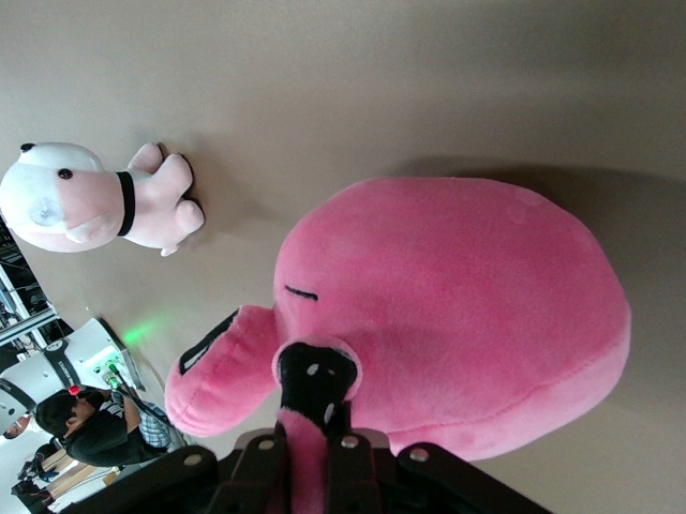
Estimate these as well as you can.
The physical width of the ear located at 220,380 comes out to 3.5 centimetres.
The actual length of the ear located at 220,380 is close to 4.9 centimetres.
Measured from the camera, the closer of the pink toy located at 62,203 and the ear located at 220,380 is the ear.
